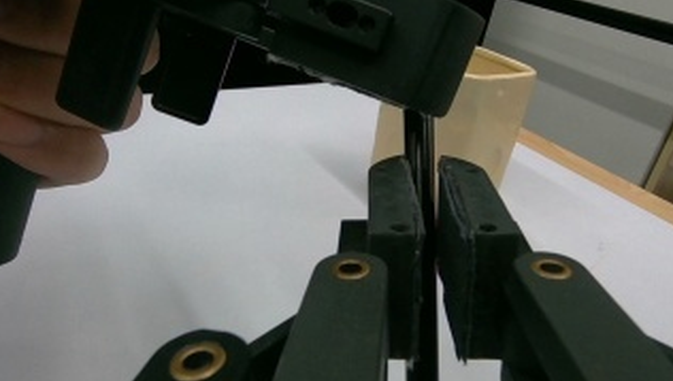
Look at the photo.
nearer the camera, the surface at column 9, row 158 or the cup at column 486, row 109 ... the surface at column 9, row 158
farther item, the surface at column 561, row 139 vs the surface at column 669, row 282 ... the surface at column 561, row 139
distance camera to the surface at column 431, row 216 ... 9.2 centimeters
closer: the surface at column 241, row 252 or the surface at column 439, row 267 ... the surface at column 439, row 267
